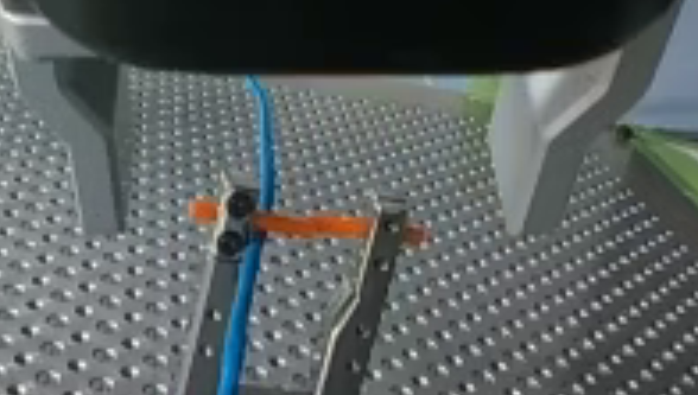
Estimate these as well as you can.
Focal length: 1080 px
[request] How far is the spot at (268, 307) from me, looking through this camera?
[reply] 47.9 centimetres
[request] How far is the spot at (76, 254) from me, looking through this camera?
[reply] 47.9 centimetres
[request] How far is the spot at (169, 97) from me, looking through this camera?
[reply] 70.1 centimetres
